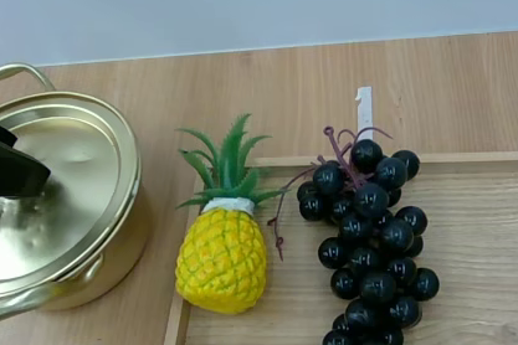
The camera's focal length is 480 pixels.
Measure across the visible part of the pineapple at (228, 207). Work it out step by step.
Real span ~ 12.3 cm
Endpoints: (225, 313), (231, 128)
Span in the image = sqrt((231 - 225)**2 + (313 - 128)**2) = 185 px
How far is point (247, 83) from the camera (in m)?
0.443
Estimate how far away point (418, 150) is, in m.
0.384
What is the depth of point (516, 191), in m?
0.346
